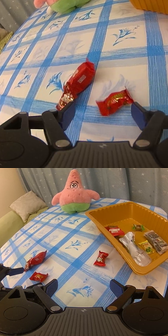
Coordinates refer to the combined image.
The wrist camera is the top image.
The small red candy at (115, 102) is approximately 2.2 centimeters in width.
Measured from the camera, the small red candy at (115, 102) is 16.6 centimeters away.
